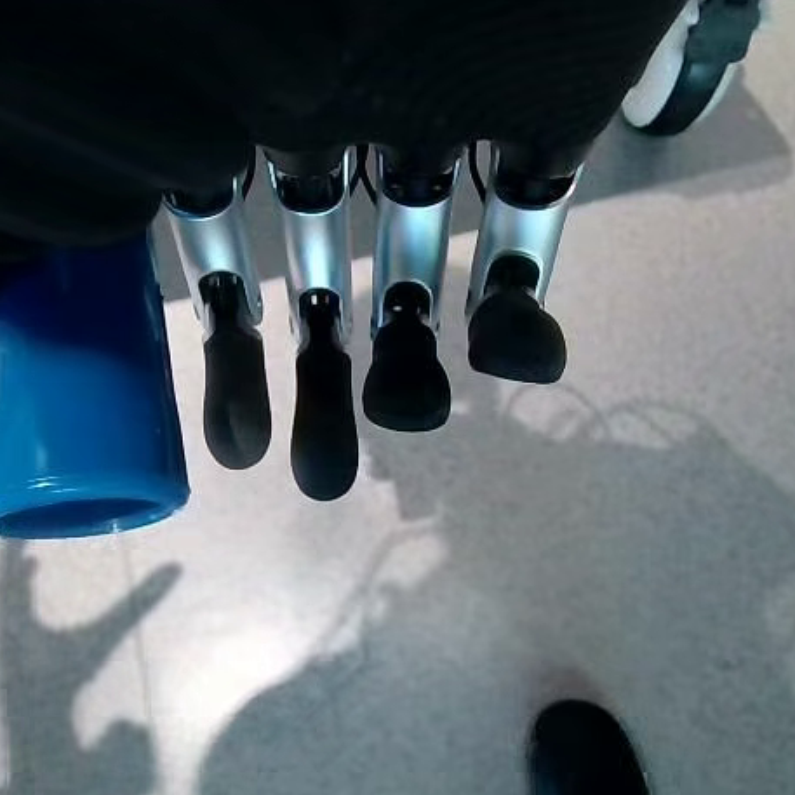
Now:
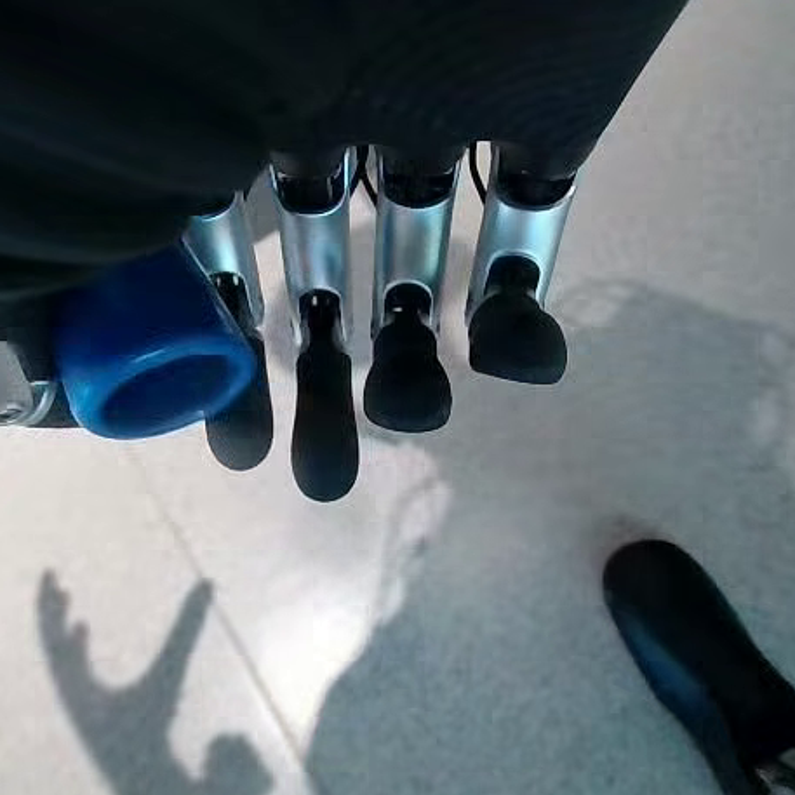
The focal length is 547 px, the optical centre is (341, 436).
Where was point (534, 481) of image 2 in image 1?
[496, 600]
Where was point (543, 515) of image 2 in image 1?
[493, 639]
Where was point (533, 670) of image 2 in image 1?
out of view
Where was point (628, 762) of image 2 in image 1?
out of view
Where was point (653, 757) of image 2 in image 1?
out of view
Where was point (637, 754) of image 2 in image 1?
out of view
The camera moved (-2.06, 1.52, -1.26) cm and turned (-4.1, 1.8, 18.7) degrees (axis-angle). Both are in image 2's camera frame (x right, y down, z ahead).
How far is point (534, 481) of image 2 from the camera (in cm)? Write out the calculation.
In image 1: (496, 600)
Lens distortion: small
With the camera's turn undone = (496, 600) rotated by (4.1, -1.8, -18.7) degrees = (513, 504)
Shift in y = 504 - 481 = 23 px
Pixels from centre = 504 - 436 = 68 px
Depth = (focal length × move down - pixels from centre × move ahead) / shift = (547 × 1.52 - 68 × (-1.26)) / 23 = (831.44 - (-85.68)) / 23 = 917.12 / 23 = 39.9 cm
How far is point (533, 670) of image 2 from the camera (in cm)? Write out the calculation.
In image 1: out of view, so can't triangulate
Depth by eye ≈ 38.8 cm
